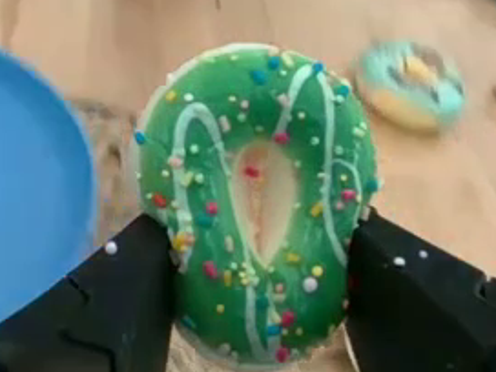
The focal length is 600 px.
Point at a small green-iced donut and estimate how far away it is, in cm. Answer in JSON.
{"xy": [254, 143], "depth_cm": 9.2}
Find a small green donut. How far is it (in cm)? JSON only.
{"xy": [407, 77], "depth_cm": 42.1}
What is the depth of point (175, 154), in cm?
8.9
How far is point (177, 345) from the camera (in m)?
0.254
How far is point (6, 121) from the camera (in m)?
0.288
